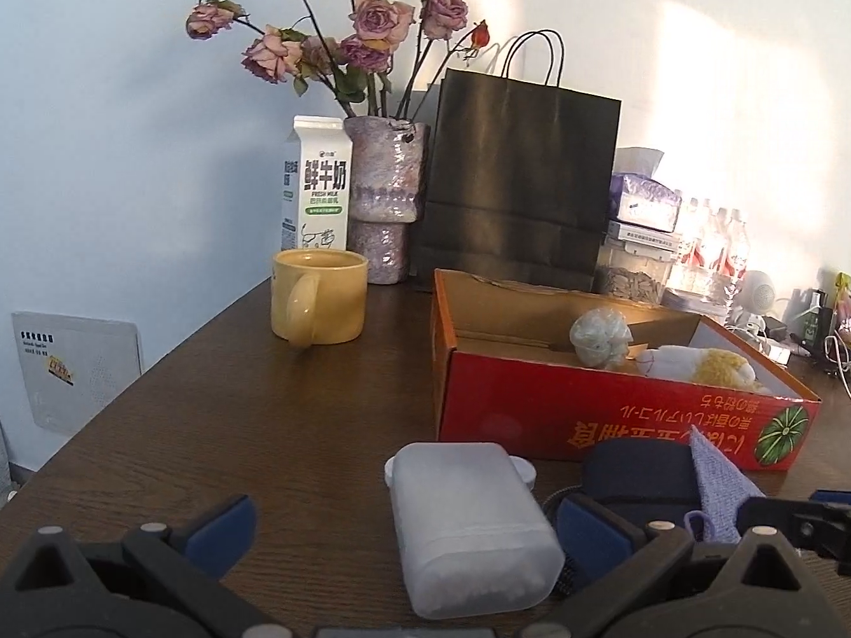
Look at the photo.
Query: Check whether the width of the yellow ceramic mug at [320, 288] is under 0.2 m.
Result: Yes
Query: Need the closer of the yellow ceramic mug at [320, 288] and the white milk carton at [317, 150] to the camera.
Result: The yellow ceramic mug
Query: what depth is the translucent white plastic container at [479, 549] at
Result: 0.179 m
